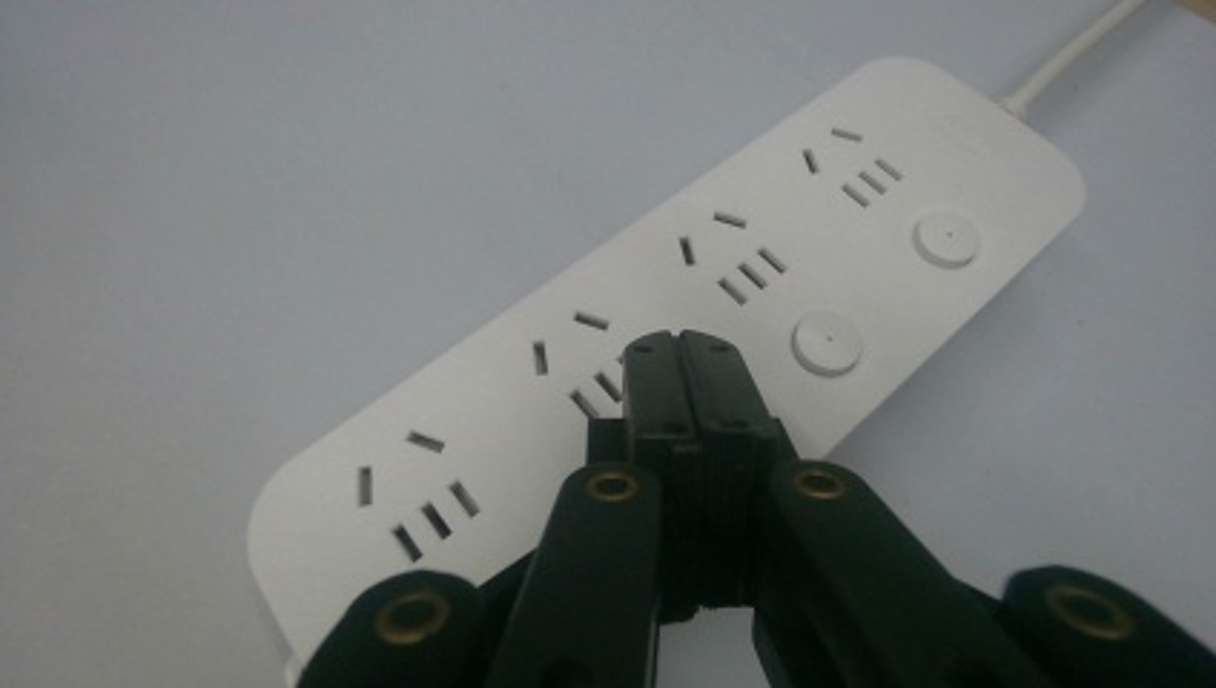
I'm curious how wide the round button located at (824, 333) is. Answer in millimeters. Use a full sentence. The span of the round button located at (824, 333) from edge to edge is 15 mm.
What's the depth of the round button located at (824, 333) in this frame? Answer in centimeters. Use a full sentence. The depth of the round button located at (824, 333) is 13.3 cm.
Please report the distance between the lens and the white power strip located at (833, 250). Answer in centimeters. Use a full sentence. From the lens, the white power strip located at (833, 250) is about 14.3 cm away.
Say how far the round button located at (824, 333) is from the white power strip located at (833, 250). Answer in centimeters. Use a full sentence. From the round button located at (824, 333) to the white power strip located at (833, 250) it is 2.3 cm.
